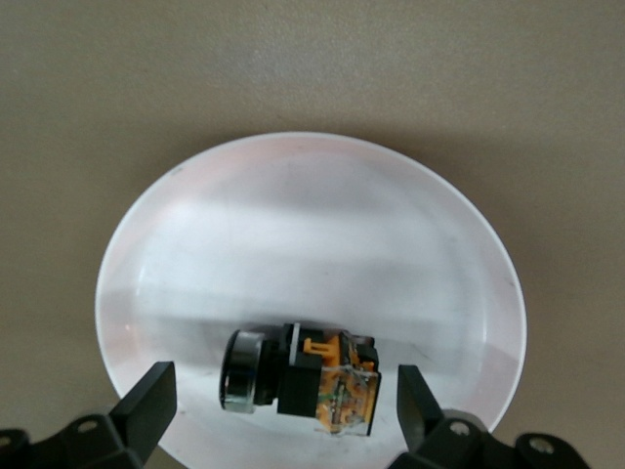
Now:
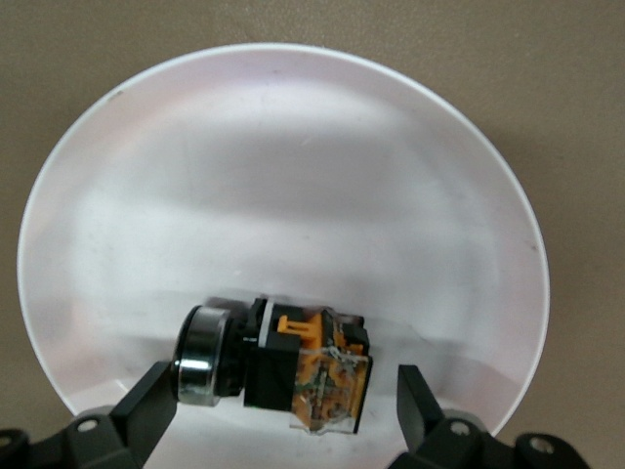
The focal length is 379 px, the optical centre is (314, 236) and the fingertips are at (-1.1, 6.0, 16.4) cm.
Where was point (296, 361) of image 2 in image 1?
[319, 376]
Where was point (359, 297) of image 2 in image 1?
[370, 320]
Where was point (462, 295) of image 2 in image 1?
[455, 319]
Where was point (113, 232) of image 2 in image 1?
[168, 269]
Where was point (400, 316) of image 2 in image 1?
[405, 336]
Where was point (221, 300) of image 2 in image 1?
[256, 324]
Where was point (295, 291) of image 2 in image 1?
[316, 314]
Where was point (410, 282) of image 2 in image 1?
[412, 308]
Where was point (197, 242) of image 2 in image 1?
[236, 276]
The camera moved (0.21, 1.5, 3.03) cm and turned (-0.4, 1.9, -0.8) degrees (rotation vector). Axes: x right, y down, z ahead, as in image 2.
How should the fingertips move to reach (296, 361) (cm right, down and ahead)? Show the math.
In image 1: (319, 376)
Lens distortion: small
Without the rotation = (319, 376) rotated by (0.4, -1.9, 0.8) degrees = (305, 373)
Parallax in y = 373 - 361 = 12 px
Pixels from centre = 373 - 236 = 137 px
Depth = (focal length × move down - pixels from centre × move ahead) / parallax = (379 × 1.5 - 137 × 3.03) / 12 = (568.5 - 415.11) / 12 = 153.39 / 12 = 12.8 cm
Right of the camera = (x - centre x) × depth / focal length = (296 - 314) × 12.8 / 379 = -0.6 cm
Down from the camera = (y - centre y) × depth / focal length = (361 - 236) × 12.8 / 379 = 4.2 cm
From the fingertips = (right, down, depth) - fingertips = (-0.6, 4.2, 12.8) - (-1.1, 6.0, 16.4) = (0.5, -1.8, -3.6) cm
Is that point where the fingertips would close? no
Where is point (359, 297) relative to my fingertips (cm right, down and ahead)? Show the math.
In image 1: (370, 320)
Lens distortion: small
Without the rotation = (370, 320) rotated by (0.4, -1.9, 0.8) degrees = (356, 318)
Parallax in y = 318 - 297 = 21 px
Pixels from centre = 318 - 236 = 82 px
Depth = (focal length × move down - pixels from centre × move ahead) / parallax = (379 × 1.5 - 82 × 3.03) / 21 = (568.5 - 248.46) / 21 = 320.04 / 21 = 15.2 cm
Right of the camera = (x - centre x) × depth / focal length = (359 - 314) × 15.2 / 379 = 1.8 cm
Down from the camera = (y - centre y) × depth / focal length = (297 - 236) × 15.2 / 379 = 2.4 cm
From the fingertips = (right, down, depth) - fingertips = (1.8, 2.4, 15.2) - (-1.1, 6.0, 16.4) = (2.9, -3.6, -1.2) cm
Is that point where the fingertips would close? no
